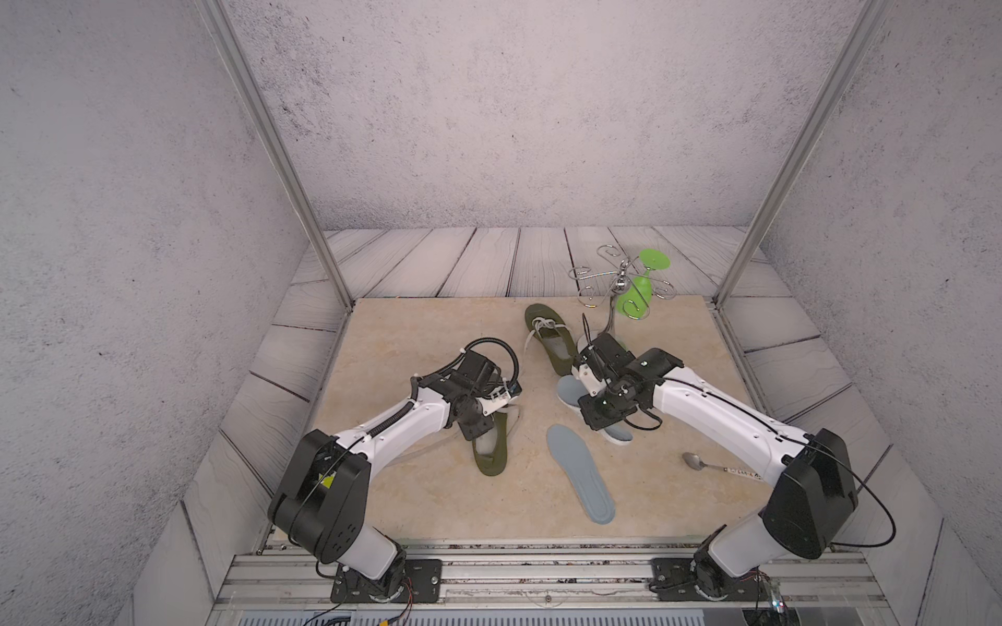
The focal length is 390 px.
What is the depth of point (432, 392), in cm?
61.8
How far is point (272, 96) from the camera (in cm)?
82.7
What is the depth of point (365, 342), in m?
1.155
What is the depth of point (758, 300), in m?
1.095
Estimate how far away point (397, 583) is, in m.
0.675
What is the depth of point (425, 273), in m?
1.199
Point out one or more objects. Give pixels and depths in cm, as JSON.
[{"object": "chrome metal stand", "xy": [615, 276], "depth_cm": 88.2}]
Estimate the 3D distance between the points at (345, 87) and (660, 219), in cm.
81.2
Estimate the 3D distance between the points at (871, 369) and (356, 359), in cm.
117.8
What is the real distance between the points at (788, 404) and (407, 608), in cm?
96.7
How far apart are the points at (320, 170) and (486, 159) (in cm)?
40.4
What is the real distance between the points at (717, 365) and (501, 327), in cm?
60.9
